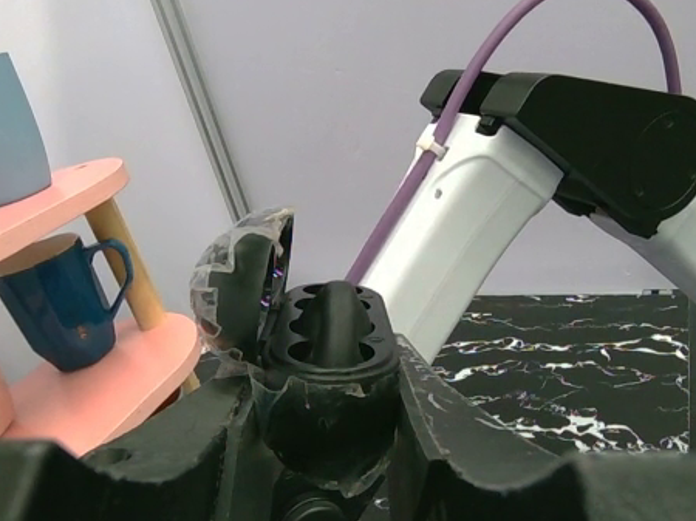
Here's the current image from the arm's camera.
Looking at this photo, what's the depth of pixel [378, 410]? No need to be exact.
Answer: 0.11 m.
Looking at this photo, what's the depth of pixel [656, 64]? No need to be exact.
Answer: 0.70 m.
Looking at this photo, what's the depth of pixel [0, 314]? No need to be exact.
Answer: 0.67 m.
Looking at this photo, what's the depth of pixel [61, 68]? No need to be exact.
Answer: 0.79 m.
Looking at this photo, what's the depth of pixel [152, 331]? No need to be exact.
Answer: 0.58 m.
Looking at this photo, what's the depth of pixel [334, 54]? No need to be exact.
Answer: 0.86 m.
